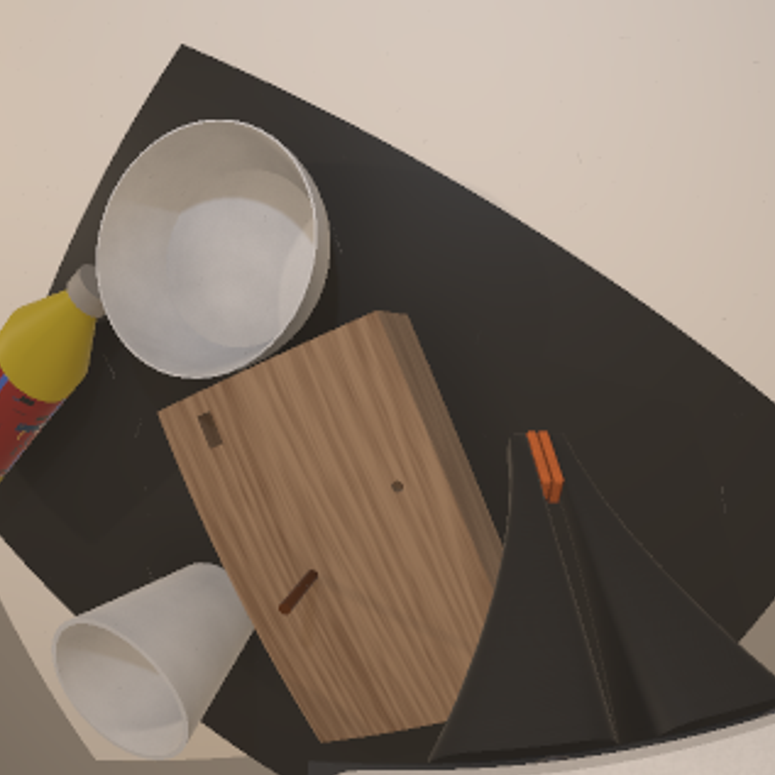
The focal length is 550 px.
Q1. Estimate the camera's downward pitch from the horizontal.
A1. around 76 deg

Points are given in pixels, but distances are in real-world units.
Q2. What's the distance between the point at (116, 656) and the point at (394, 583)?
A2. around 7 inches

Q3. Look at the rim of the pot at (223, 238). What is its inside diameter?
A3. around 5 inches

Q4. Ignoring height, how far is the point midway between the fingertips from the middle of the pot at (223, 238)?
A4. around 7 inches

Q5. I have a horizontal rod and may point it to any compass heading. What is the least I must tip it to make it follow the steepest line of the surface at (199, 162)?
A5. around 71 deg

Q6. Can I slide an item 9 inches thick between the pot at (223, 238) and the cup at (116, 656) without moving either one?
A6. no

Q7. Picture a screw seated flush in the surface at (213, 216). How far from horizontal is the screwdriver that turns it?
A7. around 90 deg

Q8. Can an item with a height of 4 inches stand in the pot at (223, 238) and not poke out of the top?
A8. no

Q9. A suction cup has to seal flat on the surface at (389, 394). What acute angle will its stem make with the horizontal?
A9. around 90 deg

